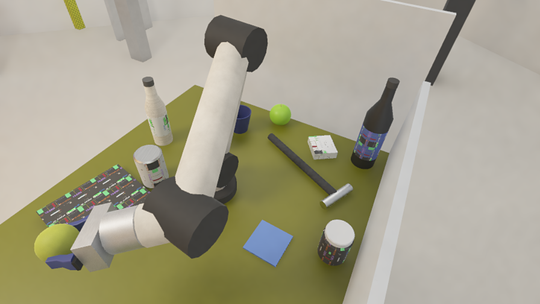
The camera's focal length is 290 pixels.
depth of the spot at pixel (331,148)
(Unit: cm) Just the number. 96.2
Is the bottle at (156,114) more than 200 cm from where the picture was taken? Write 1 for yes and 0 for no. 0
Say which is nearer to the lens: the box at (322,147) or the spot at pixel (79,101). box at (322,147)
Give me the difference in range between the spot at pixel (132,176) and the tile at (268,243), the first being farther. (Unit: cm) Just the number. 11.0
What depth would a depth sensor at the camera report for the cup at (242,122)? (Unit: cm) Just the number. 98.6
